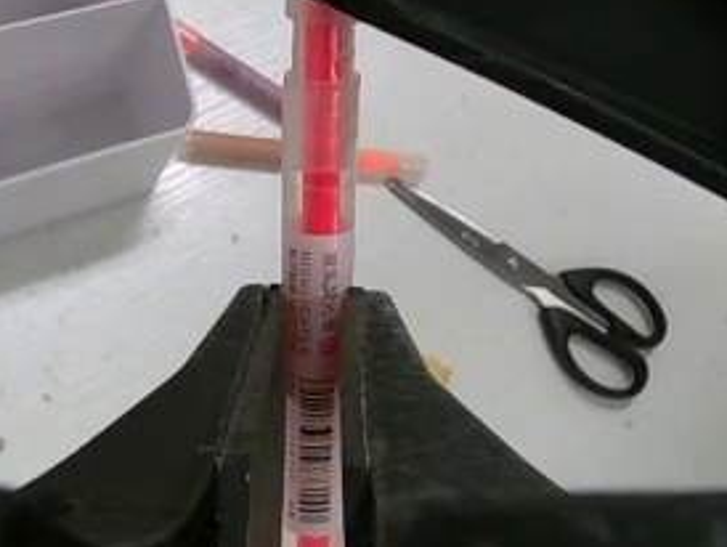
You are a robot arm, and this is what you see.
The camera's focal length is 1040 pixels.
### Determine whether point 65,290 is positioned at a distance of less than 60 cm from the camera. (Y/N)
Y.

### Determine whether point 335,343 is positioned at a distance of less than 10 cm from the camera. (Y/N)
N.

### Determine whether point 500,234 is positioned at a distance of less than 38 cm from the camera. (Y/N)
N.

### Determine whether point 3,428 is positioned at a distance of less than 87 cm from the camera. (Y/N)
Y.

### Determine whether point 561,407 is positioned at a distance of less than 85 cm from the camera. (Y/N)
Y.

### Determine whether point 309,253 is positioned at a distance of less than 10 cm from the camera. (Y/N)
N.

